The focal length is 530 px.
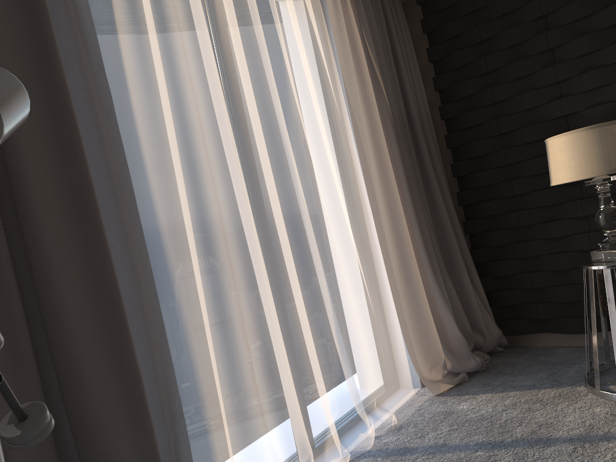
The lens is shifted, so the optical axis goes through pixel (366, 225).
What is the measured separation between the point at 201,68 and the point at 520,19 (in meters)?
2.07

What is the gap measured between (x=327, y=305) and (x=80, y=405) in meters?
1.20

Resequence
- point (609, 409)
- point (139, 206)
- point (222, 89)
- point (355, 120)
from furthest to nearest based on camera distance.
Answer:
point (355, 120), point (609, 409), point (222, 89), point (139, 206)

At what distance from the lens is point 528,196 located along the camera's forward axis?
3299 mm

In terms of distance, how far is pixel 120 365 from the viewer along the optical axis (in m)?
1.34

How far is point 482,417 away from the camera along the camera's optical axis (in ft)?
8.27

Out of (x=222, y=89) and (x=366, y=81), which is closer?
(x=222, y=89)

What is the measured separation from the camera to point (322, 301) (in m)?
2.32

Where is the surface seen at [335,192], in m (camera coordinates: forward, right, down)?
(2.59, -0.15, -0.16)

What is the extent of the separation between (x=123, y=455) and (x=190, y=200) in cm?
89

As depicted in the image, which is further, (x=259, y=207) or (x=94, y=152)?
(x=259, y=207)

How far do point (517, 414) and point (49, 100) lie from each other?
223cm

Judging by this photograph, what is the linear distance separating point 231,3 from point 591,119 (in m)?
2.03

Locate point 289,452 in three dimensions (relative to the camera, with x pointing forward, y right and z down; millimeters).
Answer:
(2039, -298, 872)

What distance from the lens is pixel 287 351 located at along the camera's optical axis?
2161 mm

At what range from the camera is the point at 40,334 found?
1.32 m

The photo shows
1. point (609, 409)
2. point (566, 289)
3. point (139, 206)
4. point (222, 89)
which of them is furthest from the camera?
point (566, 289)

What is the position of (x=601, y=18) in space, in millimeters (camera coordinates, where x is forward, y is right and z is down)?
(2897, 1288, -1132)

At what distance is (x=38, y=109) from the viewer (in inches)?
53.4

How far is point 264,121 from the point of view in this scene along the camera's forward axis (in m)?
2.28

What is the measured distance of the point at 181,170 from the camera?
5.84 ft

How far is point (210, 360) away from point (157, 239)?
432 mm

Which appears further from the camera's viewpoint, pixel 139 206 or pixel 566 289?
pixel 566 289
